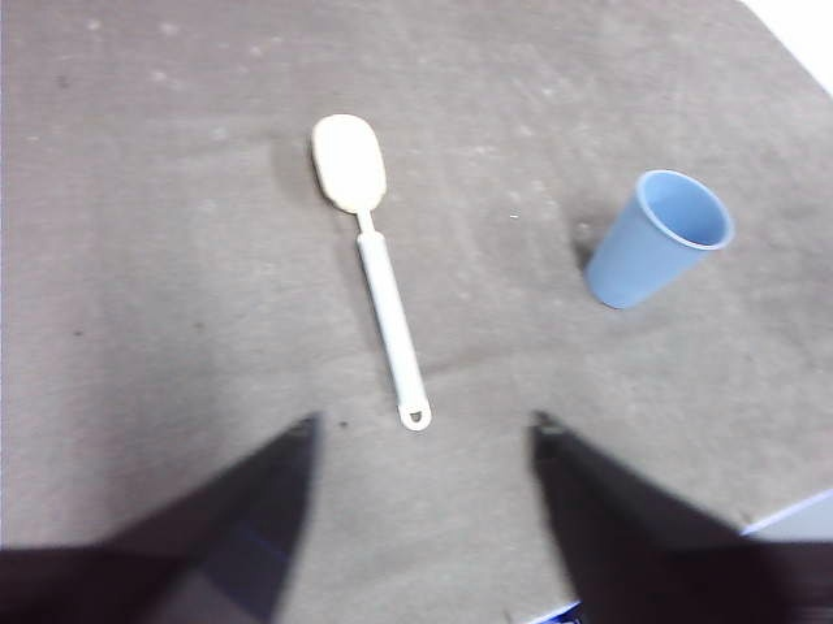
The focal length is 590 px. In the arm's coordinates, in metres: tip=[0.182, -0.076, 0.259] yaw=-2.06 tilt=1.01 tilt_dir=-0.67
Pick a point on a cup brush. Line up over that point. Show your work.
Cup brush: at (370, 258)
Where the gripper would land: (299, 621)
Gap right in the image ~ 0.021 m
Gap up in the image ~ 0.254 m
Image right, in the arm's axes = (cos(yaw), sin(yaw)) = (cos(-2.06), sin(-2.06)) = (-0.470, -0.883)
Image up, in the arm's axes = (-sin(yaw), cos(yaw)) = (0.883, -0.470)
Move = gap right * image right + gap up * image up = 0.021 * (-0.470, -0.883) + 0.254 * (0.883, -0.470) = (0.214, -0.138) m
Target = tip + move = (0.182, -0.076) + (0.214, -0.138) = (0.396, -0.214) m
Length of the move = sqrt(0.214**2 + (-0.138)**2) = 0.255 m
Lined up before moving (within 0.02 m)? 0.255 >= 0.02, so no
